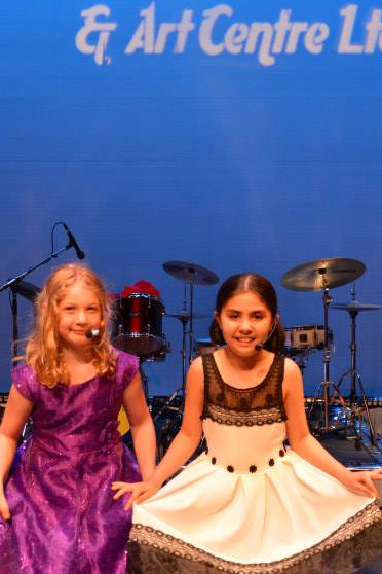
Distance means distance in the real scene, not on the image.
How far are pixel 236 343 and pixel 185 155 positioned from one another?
4754mm

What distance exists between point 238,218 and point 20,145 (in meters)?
1.84

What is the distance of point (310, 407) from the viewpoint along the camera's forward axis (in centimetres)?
621

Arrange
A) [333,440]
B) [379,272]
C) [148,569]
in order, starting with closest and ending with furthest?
[148,569] < [333,440] < [379,272]

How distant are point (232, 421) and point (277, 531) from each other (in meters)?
0.31

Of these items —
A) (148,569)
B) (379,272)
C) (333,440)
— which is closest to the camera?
(148,569)

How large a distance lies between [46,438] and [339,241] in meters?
4.77

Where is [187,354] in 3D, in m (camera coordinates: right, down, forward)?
(-0.03, 0.53, 6.86)

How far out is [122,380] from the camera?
2.53m

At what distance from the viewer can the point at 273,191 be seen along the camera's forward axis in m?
6.92

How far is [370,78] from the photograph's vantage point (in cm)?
680

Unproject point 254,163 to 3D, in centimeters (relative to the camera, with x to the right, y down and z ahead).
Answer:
(50, -98, 691)

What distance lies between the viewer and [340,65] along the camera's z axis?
6816mm

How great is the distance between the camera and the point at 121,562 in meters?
2.40

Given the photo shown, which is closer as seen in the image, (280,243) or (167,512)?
(167,512)

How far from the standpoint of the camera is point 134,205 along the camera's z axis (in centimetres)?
698

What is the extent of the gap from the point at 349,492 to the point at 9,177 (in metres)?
5.25

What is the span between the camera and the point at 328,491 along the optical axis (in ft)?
7.60

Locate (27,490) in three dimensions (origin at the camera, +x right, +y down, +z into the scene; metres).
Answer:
(-0.46, 0.57, 2.46)

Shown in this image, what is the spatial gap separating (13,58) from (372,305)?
3419 mm

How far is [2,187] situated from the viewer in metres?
7.02

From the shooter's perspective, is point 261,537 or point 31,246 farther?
point 31,246

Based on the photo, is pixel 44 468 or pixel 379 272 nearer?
pixel 44 468
